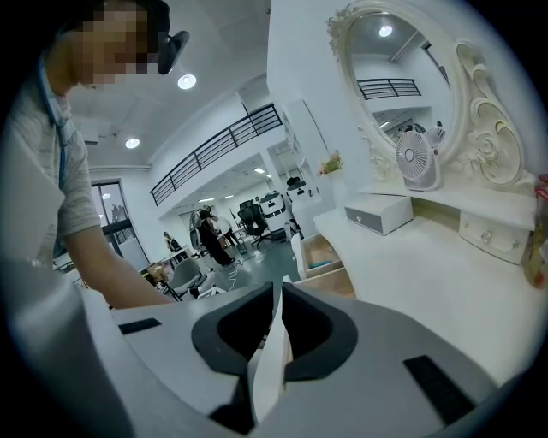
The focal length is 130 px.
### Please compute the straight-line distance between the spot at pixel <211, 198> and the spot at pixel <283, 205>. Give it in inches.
About 142.1 inches, straight-line.

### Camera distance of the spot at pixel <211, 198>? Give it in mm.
It's about 5082 millimeters away.

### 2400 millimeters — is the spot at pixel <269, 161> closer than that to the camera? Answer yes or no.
no

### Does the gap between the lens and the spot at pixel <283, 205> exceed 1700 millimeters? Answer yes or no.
yes

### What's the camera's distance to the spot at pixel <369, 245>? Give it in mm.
It's about 335 millimeters away.

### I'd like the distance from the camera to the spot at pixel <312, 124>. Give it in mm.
1170 millimeters from the camera.

